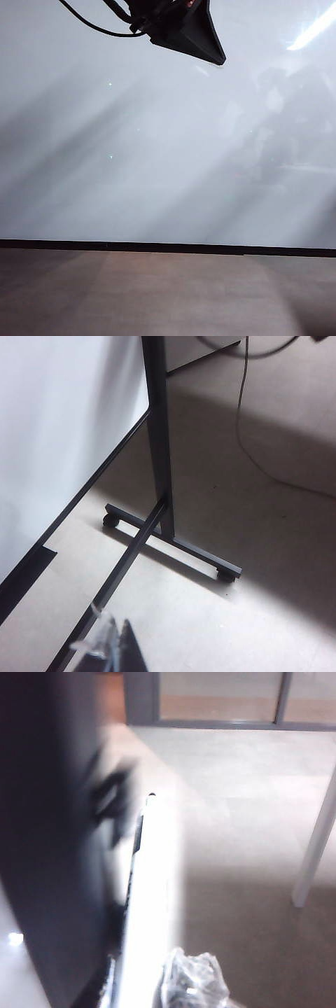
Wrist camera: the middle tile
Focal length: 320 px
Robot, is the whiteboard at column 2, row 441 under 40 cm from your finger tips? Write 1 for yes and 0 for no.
1

